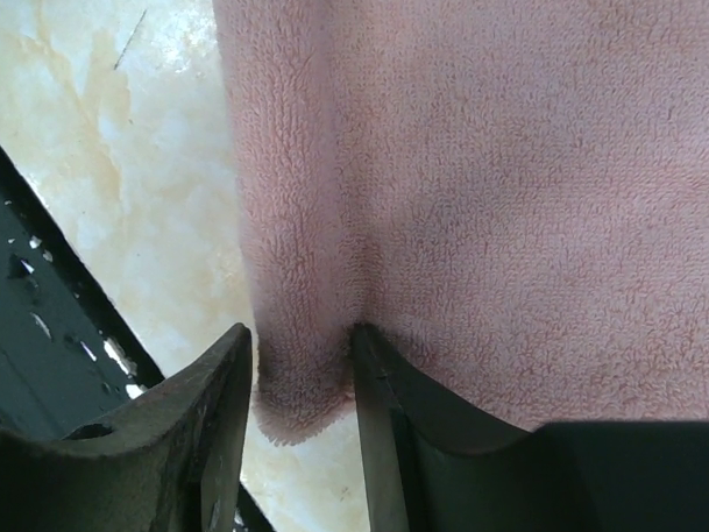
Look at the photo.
Operator: Guess how far the surface at (602, 33) is from the lens.
Robot: It's 128 millimeters away.
Operator: Measure the surface at (15, 18) to the surface at (602, 33), straight line.
Robot: ~170 millimeters
Operator: how far is it the surface at (118, 172) to the surface at (679, 291)
Robot: approx 167 millimeters
Operator: i need the depth for the surface at (679, 291)
Robot: 140 millimeters.
Operator: Straight-line distance, the surface at (706, 65) to the surface at (415, 188)?
Robot: The distance is about 75 millimeters.
